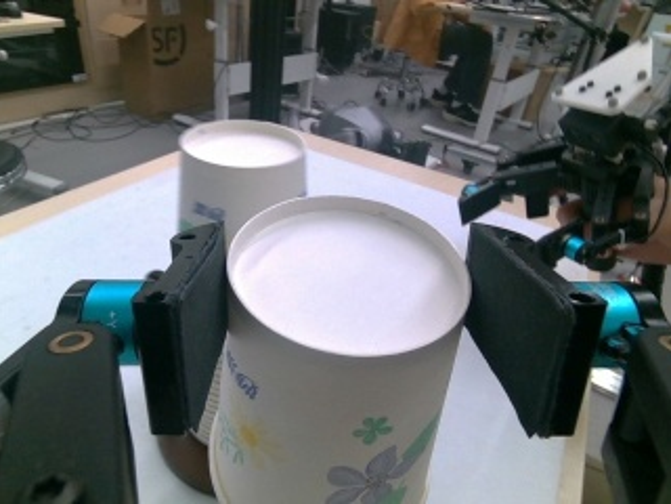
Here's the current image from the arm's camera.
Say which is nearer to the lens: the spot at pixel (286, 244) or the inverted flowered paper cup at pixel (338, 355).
inverted flowered paper cup at pixel (338, 355)
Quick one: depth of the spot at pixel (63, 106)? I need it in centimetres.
242.0
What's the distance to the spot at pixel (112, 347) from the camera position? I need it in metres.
0.066
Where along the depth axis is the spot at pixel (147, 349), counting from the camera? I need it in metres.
0.072
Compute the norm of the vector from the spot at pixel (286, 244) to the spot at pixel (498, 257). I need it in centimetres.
4.4
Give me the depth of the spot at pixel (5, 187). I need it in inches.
39.2
